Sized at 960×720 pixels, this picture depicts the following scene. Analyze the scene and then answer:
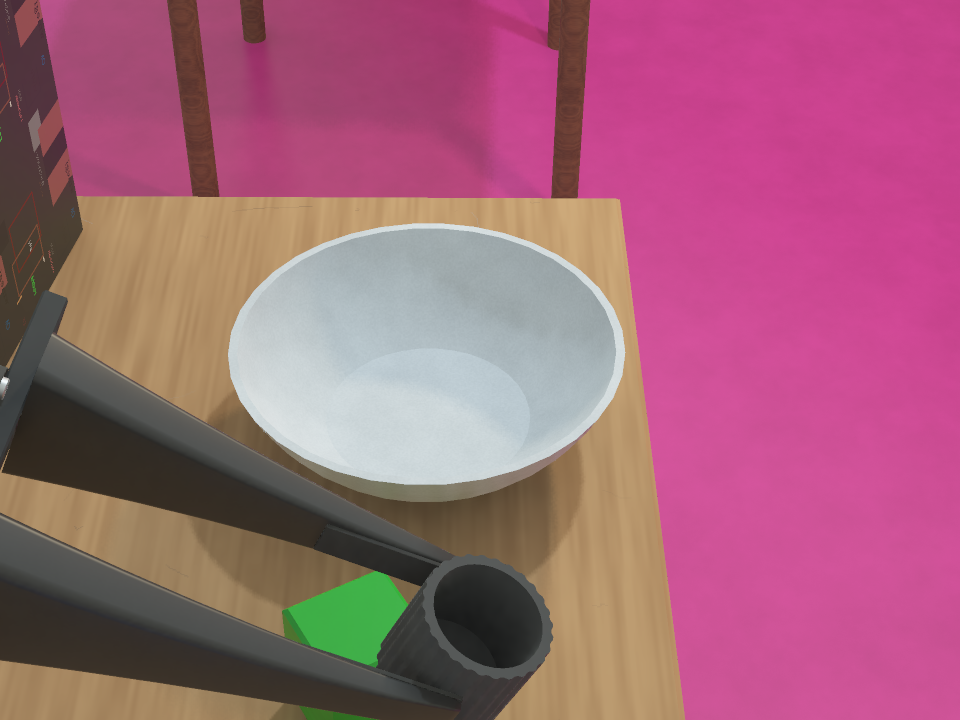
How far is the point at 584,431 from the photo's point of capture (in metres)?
0.504

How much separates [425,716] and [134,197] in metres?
0.372

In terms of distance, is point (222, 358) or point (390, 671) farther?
point (222, 358)

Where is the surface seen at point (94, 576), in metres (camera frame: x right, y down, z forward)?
(-0.076, 0.042, 0.315)

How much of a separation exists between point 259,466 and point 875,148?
1591mm

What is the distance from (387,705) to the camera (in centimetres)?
33.7

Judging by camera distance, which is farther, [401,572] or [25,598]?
[401,572]

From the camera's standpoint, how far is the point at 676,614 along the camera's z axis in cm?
132.6

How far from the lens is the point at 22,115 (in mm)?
569

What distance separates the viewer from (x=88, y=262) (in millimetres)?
626

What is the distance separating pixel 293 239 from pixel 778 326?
1.033 metres

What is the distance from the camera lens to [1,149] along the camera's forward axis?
0.555 metres

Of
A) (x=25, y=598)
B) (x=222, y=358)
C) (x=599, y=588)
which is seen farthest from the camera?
(x=222, y=358)

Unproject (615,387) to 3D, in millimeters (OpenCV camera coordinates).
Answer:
(44, 9, 519)

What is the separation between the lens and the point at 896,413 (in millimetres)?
1510

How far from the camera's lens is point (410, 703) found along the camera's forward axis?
33.7cm

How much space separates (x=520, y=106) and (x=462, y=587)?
5.170ft
